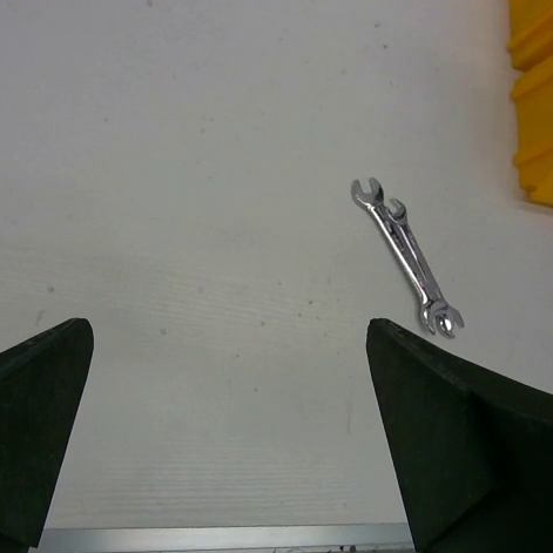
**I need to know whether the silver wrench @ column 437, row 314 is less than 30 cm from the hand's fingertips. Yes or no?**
no

